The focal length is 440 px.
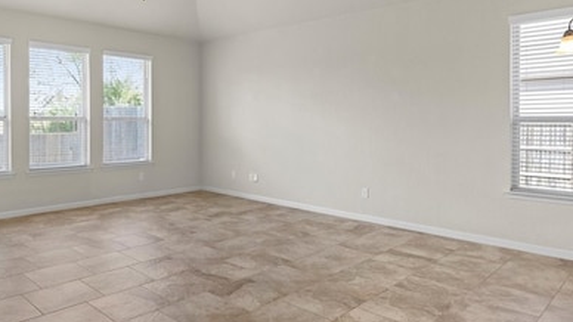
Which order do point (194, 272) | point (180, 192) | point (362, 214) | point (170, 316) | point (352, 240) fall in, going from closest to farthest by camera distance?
point (170, 316) < point (194, 272) < point (352, 240) < point (362, 214) < point (180, 192)

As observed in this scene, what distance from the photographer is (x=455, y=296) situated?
374 cm

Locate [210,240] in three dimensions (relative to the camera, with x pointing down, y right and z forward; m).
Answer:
(0.86, -0.86, 4.93)

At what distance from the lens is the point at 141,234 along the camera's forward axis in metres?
5.04

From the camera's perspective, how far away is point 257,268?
4.11 m

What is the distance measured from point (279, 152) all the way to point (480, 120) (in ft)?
9.44

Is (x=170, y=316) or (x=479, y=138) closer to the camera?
(x=170, y=316)

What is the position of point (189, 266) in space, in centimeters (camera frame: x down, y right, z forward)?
(95, -89, 405)

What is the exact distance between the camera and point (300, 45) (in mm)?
6628

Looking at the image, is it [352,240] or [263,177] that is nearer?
[352,240]

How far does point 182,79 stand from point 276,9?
2324 mm

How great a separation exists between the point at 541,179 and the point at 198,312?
3.86 metres

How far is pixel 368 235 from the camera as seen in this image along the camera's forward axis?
17.8 feet

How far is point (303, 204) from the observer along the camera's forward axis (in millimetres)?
6786

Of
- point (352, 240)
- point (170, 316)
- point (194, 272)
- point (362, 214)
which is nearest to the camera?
point (170, 316)

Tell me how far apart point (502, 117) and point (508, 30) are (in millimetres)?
914

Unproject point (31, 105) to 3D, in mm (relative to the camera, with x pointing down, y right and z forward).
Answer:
(-764, -3574, 5739)

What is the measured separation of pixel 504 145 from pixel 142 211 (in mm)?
4540

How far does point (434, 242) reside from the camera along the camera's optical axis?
5.24 m

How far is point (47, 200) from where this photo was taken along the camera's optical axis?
6005mm

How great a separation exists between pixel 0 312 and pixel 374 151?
455 centimetres

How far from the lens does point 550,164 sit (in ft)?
16.5
